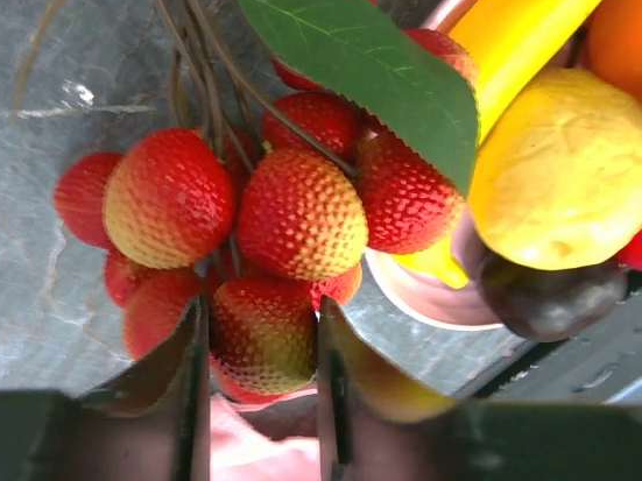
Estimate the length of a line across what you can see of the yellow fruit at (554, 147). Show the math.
Physical size ≈ 8.5 cm
Opposite edges: (554, 69), (554, 269)
Size in the image = 269 - 69 = 200 px
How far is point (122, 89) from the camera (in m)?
0.17
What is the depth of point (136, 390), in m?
0.08
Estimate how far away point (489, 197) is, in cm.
18.7
